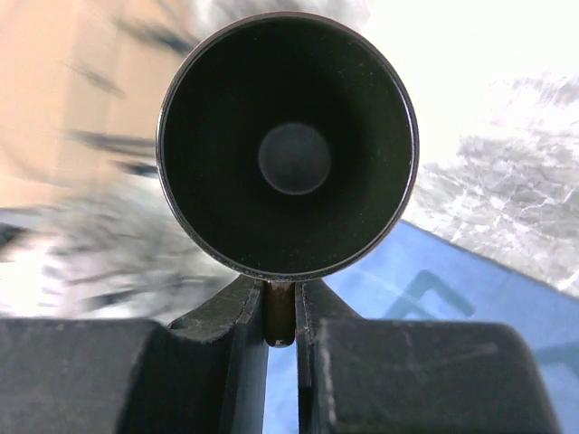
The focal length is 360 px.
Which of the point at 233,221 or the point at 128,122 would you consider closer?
the point at 233,221

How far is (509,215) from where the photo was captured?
217mm

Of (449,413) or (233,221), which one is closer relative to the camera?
(449,413)

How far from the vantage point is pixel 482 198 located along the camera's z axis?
0.738ft

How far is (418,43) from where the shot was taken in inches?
9.44

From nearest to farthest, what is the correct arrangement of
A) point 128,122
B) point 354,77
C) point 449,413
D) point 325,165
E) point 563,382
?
point 449,413
point 354,77
point 325,165
point 563,382
point 128,122

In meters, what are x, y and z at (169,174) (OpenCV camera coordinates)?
(-0.033, -0.010, 0.092)

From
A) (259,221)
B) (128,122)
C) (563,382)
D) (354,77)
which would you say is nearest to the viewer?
(354,77)

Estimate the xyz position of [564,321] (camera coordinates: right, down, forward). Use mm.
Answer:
(156, 62, 204)

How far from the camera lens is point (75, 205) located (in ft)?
0.830

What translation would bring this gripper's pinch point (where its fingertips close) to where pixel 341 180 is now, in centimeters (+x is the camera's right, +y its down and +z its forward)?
(2.3, -3.2, -1.2)

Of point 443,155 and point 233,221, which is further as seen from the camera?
point 443,155

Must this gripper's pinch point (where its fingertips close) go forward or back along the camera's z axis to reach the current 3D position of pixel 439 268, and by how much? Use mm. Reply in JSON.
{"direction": "forward", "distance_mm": 90}

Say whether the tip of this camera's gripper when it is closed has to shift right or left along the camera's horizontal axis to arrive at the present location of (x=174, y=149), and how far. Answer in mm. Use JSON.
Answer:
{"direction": "left", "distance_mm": 27}

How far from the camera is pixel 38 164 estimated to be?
0.208m

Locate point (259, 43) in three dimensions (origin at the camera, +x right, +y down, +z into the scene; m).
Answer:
(-0.010, -0.045, 0.093)

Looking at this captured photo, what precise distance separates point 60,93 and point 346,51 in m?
0.181

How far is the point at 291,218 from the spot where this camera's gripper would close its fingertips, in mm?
23

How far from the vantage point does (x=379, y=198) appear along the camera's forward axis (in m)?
0.108

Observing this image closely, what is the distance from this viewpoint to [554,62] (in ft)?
0.659

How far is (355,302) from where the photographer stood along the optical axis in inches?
10.76

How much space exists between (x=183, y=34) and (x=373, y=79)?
201 mm

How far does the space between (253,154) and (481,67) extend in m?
0.168

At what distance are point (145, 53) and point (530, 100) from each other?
0.785 ft

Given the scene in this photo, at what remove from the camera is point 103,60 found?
207 mm

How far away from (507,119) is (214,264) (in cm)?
27.4

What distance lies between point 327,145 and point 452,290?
15.1cm
